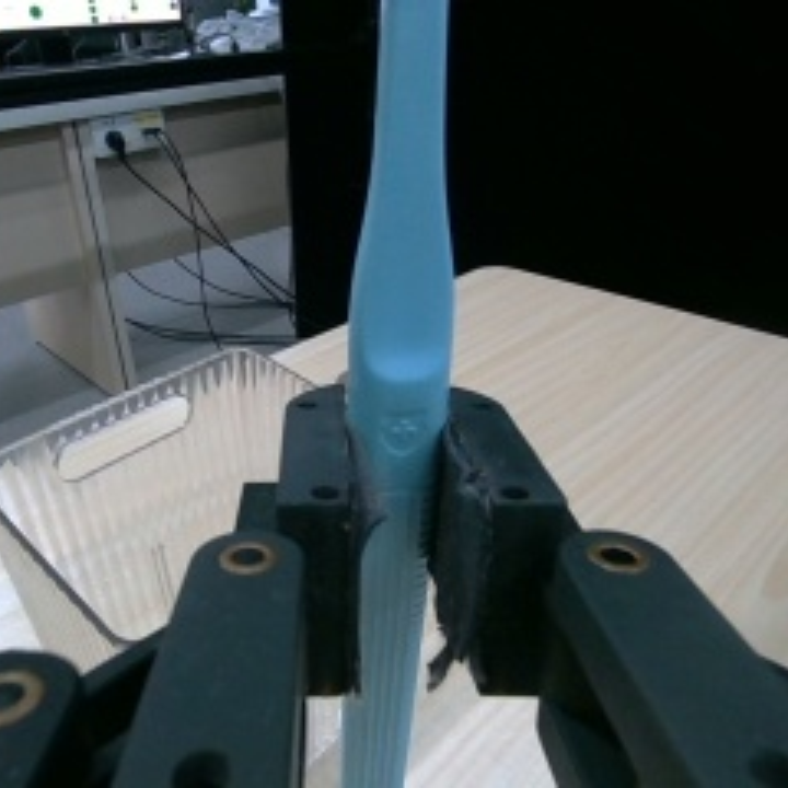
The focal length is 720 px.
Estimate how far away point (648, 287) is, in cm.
107.5
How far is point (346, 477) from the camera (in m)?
0.082
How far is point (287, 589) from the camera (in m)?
0.067
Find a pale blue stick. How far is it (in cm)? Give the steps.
Location: (402, 287)
Opposite edges: (348, 391), (446, 395)
Apparent size = sqrt((446 - 348)^2 + (395 - 391)^2) = 98 px
True size ≈ 1.2 cm
Depth = focal length * true size / apparent size = 720 * 1.2 / 98 = 8.8 cm
